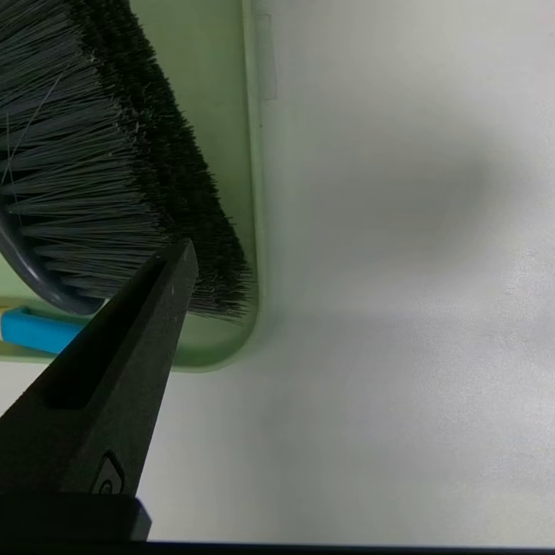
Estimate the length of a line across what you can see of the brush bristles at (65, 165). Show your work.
Actual size ≈ 6.9 cm
Edge pixels: (2, 195), (179, 113)
Apparent size = √((179 - 2)² + (195 - 113)²) = 195 px
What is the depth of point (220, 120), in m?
0.201
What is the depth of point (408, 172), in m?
0.197
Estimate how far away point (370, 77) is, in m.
0.192
